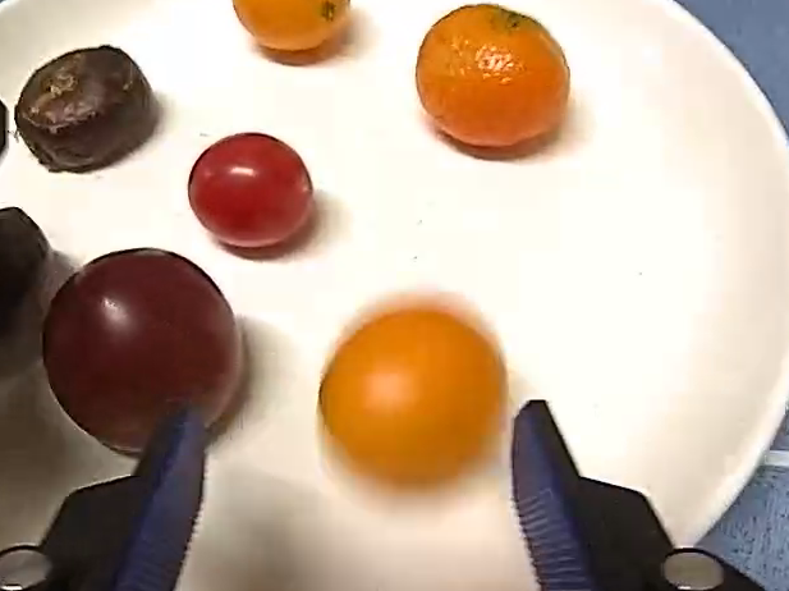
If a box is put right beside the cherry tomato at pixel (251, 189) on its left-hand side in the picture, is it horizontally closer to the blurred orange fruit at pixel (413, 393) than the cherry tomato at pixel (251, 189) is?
No
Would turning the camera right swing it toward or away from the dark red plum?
Away from
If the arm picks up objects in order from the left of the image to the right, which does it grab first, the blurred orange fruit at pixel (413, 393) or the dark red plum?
The dark red plum
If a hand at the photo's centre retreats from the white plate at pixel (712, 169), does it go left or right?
Left
